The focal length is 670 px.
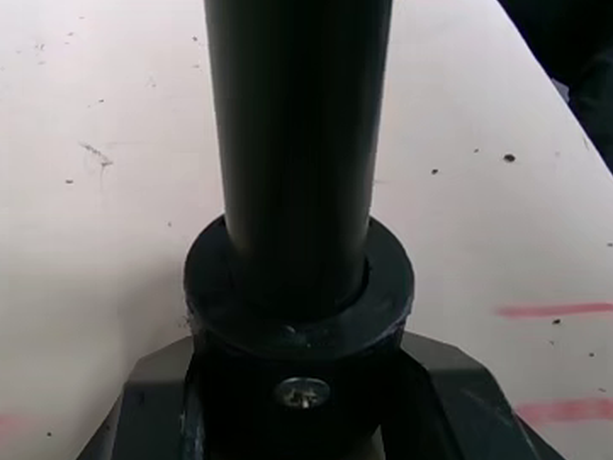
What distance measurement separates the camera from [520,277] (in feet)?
0.424

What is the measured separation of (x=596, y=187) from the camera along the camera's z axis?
152 millimetres

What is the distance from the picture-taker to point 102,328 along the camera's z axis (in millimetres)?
107

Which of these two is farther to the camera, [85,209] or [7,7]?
[7,7]

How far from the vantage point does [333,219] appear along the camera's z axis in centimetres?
7.1

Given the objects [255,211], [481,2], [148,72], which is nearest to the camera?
[255,211]

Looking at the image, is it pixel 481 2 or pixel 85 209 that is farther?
pixel 481 2

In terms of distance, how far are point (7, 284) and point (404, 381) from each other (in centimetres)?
7.0

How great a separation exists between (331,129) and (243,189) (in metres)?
0.011

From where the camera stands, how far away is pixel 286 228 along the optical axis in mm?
71

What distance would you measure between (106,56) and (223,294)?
0.104 meters

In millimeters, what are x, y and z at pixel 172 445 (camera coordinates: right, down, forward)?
(-13, 21, 65)

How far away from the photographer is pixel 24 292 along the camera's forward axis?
11.0cm

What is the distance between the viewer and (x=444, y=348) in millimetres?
84

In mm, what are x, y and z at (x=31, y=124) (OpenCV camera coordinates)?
(-59, -23, 141)

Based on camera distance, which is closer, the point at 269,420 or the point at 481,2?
the point at 269,420

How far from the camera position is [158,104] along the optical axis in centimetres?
15.2

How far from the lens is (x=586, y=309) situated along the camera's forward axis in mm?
126

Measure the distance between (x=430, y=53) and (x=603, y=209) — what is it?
6.2 cm

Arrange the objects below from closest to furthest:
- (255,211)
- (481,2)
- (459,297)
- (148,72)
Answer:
(255,211)
(459,297)
(148,72)
(481,2)

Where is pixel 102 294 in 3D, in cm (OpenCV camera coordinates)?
(-3.5, 1.1, 11.1)

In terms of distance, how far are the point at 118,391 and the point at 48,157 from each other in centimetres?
5.9
